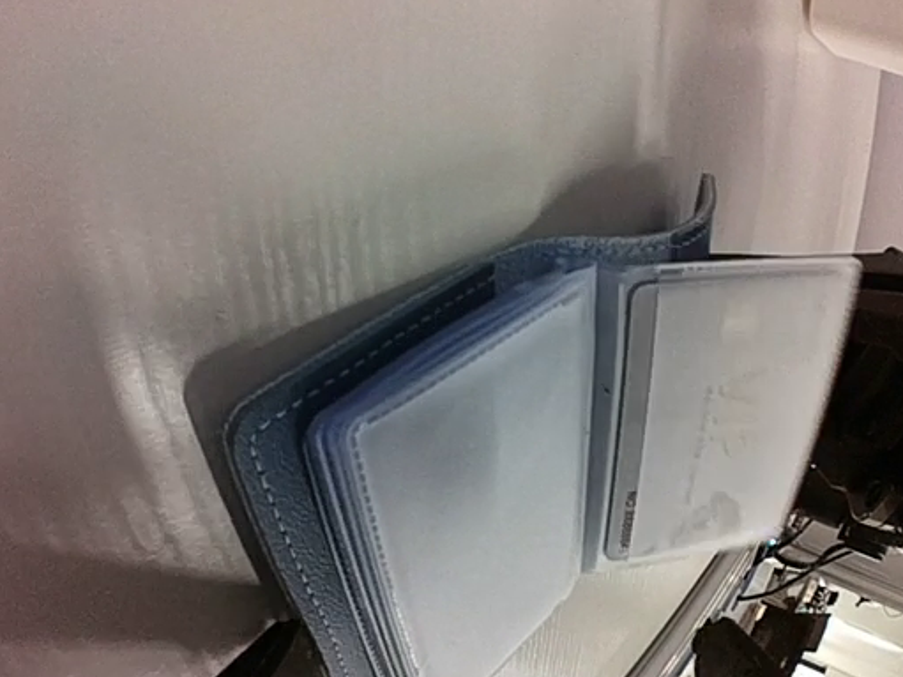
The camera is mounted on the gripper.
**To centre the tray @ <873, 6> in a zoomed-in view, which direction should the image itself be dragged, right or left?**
left

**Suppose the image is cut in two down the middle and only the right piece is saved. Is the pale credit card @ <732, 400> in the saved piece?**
yes

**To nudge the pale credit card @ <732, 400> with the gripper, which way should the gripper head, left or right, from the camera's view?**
right

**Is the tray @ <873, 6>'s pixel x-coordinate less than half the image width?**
no

